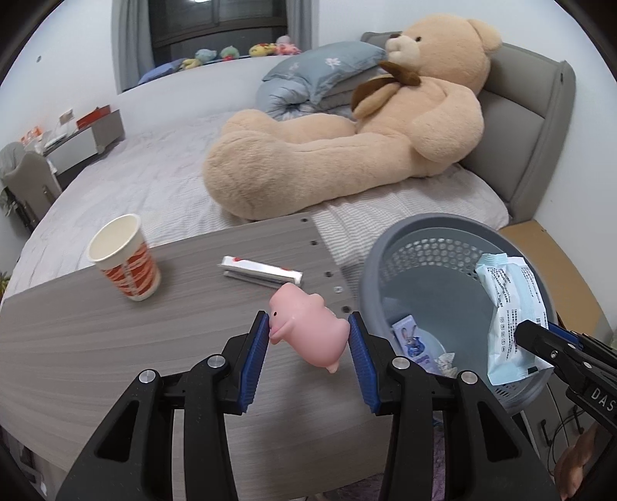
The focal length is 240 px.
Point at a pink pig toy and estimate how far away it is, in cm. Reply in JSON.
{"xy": [300, 319], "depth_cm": 10.7}
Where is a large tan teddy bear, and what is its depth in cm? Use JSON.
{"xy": [266, 167], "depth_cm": 36.0}
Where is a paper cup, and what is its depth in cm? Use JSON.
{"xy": [118, 249], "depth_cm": 16.6}
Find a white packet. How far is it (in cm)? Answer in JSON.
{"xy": [506, 279], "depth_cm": 13.4}
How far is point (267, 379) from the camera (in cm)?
17.4
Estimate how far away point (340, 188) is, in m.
0.49
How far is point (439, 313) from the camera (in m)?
0.39
